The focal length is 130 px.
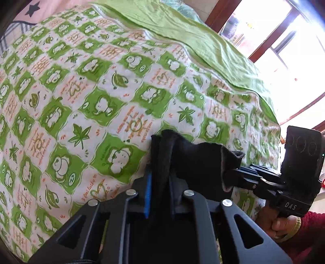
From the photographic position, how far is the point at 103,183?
0.113 m

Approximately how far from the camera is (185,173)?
0.128m

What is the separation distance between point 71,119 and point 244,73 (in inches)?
16.61

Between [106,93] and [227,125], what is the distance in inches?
7.01

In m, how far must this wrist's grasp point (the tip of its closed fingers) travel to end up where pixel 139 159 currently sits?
0.024

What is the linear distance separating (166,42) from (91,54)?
0.150 meters

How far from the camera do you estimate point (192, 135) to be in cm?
15.6

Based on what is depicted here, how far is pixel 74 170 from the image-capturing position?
0.109 meters

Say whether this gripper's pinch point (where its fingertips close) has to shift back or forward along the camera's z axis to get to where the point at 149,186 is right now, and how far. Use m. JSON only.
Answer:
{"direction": "back", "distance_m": 0.047}

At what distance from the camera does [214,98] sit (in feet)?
0.637

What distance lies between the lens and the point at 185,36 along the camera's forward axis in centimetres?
25.0

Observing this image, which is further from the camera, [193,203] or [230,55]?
[230,55]

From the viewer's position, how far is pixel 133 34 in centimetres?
19.1

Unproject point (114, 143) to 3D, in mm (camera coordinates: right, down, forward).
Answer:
(-49, 8, 129)

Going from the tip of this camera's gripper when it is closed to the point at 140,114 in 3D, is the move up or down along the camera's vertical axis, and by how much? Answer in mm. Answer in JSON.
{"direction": "up", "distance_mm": 61}

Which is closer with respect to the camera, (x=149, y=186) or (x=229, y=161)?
(x=149, y=186)

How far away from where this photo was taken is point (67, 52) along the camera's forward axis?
0.430 ft

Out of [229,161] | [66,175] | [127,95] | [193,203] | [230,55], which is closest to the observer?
[193,203]

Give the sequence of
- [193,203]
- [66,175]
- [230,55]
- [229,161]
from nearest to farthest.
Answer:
[193,203], [66,175], [229,161], [230,55]

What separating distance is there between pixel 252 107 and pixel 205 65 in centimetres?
13.3

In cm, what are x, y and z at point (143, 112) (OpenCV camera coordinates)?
(-1.9, -2.9, 14.8)

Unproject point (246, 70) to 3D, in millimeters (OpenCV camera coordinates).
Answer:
(277, -211, 289)

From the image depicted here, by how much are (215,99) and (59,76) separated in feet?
0.824

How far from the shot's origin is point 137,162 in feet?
0.424

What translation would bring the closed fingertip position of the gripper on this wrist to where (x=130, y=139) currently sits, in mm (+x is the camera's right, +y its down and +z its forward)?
(-31, -31, 4)

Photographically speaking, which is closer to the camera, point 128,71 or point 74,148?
point 74,148

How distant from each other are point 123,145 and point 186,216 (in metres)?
0.095
